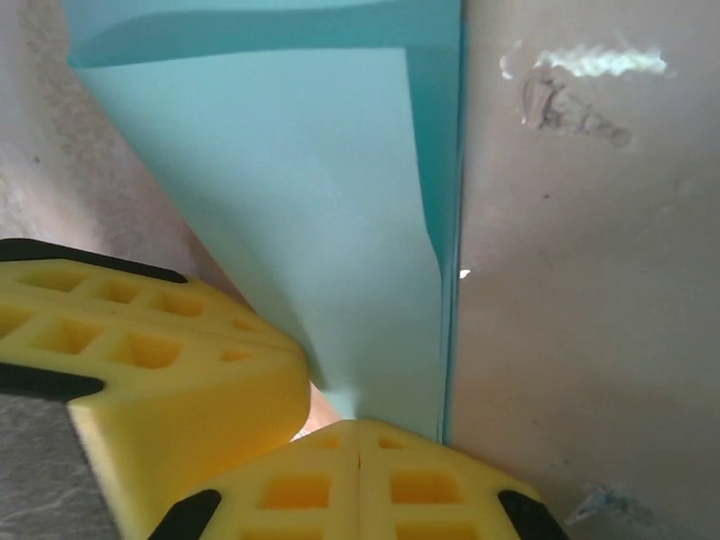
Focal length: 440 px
1. Estimate how far the sheet at [315, 203] lies from the point at [14, 164] in the physical scene. I need it in cm. No need to be exact.
That's roughly 17cm.
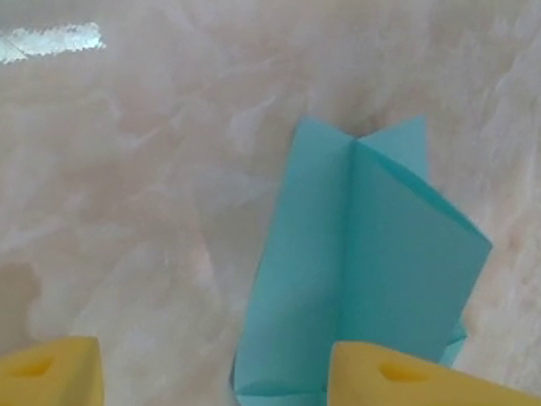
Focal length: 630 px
2. Estimate how far the point at [275, 238] lies from the folded paper at [365, 232] in the physical scene. I need it in cm. No need to be exact.
That's roughly 4cm.
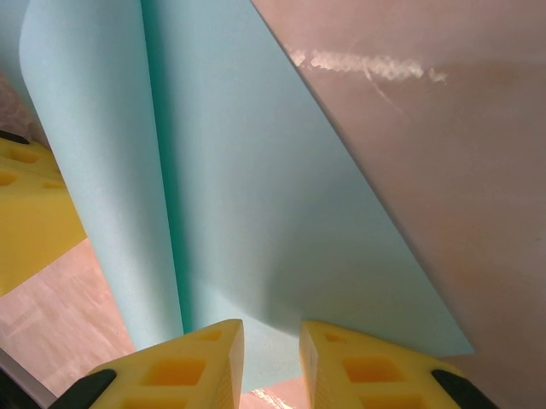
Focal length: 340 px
3. Estimate how far the point at [270, 383] lies from the sheet at [281, 213] in the physical scene. I need it in cm. No need to be exact.
That's roughly 6cm.
